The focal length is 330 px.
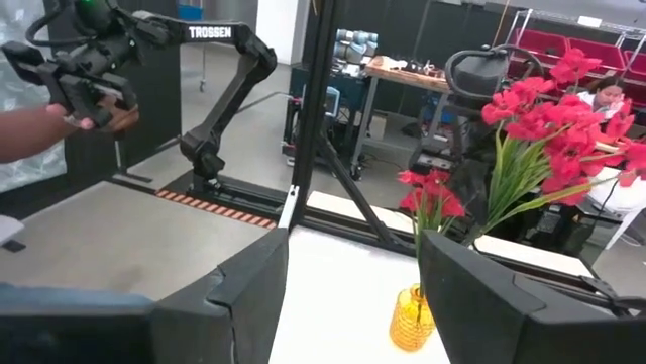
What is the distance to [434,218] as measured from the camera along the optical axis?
0.466 metres

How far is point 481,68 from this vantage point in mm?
419

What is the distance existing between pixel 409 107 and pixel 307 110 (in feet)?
10.278

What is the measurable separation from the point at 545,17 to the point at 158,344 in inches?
189.12

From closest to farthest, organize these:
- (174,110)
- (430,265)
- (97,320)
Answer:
(97,320), (430,265), (174,110)

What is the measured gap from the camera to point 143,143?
2621mm

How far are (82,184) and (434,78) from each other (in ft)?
8.813

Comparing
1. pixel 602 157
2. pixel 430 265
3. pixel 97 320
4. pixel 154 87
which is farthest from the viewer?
pixel 154 87

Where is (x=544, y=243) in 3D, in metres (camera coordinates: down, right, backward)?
(0.399, 1.478, -2.165)

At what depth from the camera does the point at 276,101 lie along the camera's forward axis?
4.756 m

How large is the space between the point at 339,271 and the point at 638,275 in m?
2.910

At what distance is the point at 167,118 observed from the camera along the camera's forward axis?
2842 mm

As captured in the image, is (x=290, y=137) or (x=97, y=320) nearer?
(x=97, y=320)

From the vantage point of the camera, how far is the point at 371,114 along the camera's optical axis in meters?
2.822

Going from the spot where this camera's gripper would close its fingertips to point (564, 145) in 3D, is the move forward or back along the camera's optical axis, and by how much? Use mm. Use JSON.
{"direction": "forward", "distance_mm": 180}

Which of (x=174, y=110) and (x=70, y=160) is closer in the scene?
(x=70, y=160)

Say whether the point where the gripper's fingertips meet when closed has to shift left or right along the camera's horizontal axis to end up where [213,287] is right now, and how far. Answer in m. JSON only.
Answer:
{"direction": "left", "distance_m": 0.032}

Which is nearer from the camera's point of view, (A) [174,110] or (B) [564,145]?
(B) [564,145]

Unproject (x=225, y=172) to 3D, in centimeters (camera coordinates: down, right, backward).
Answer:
(-9.4, -82.7, -271.2)

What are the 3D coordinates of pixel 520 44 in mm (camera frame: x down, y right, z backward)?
(-1582, 2235, -3675)

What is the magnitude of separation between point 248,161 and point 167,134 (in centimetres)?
76.6

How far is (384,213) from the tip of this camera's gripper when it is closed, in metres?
0.784

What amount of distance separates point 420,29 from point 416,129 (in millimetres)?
1491

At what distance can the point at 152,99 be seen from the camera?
8.531 feet

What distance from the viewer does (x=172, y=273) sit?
1675 millimetres

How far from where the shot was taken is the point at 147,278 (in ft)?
5.299

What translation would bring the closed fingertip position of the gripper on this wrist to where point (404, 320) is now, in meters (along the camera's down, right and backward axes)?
(0.195, 0.114, -0.399)
